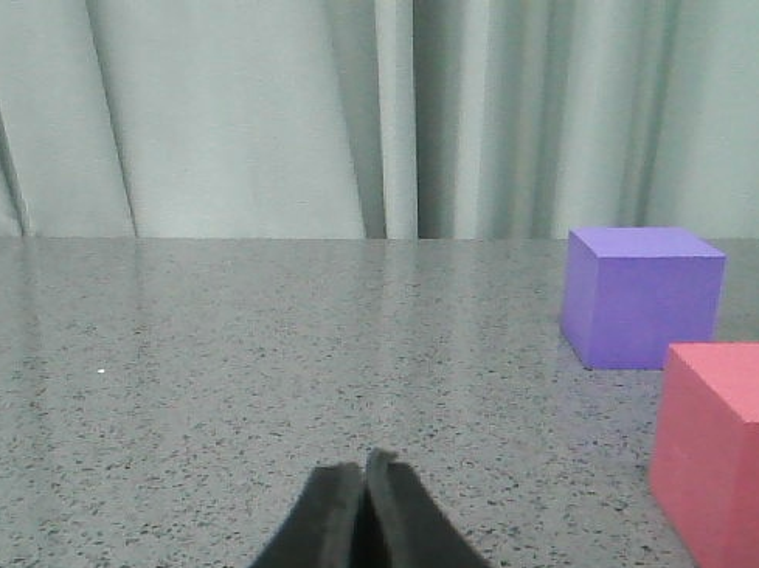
Input: Before I do anything, I need to know how wide the purple block located at x=643, y=286 is.
Output: ~7.8 centimeters.
Input: I want the one farther from the camera, the purple block located at x=643, y=286 or the pink-red block located at x=753, y=458.
Output: The purple block.
